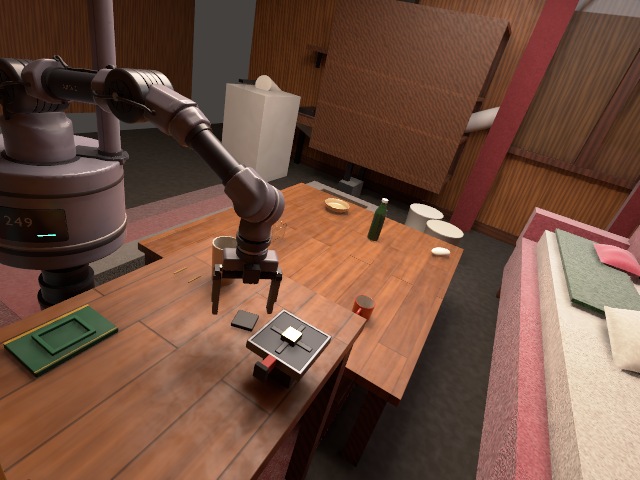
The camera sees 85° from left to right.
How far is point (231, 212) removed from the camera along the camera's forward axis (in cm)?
200.5

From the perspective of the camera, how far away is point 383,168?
11.618 feet

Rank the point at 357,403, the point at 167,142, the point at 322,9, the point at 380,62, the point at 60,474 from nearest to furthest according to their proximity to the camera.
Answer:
the point at 60,474 < the point at 357,403 < the point at 380,62 < the point at 322,9 < the point at 167,142

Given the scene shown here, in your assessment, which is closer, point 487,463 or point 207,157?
point 207,157

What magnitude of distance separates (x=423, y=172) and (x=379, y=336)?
2.378 m

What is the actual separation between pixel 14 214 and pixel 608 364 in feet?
5.979

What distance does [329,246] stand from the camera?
1905mm

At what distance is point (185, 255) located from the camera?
1.005 m

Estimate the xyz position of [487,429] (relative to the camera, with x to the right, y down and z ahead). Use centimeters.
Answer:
(63.4, 71.7, 131.5)

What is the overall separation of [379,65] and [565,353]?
288.0 cm

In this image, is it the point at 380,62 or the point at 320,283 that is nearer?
the point at 320,283

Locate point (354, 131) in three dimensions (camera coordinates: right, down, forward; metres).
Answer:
(0.354, -1.112, 3.562)

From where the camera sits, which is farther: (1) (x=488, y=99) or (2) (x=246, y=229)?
(1) (x=488, y=99)

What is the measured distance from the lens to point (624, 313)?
1.356m

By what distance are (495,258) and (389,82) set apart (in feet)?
6.437

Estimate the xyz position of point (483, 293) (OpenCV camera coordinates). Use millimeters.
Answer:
(1290, 422, 2742)

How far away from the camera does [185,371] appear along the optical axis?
2.219ft

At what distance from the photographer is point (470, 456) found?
1.507 metres

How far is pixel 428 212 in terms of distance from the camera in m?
3.302

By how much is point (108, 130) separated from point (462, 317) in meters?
2.290

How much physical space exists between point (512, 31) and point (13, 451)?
4.108 metres

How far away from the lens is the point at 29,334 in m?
0.659

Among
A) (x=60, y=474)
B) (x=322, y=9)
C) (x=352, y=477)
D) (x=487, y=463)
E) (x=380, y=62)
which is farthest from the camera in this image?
(x=322, y=9)
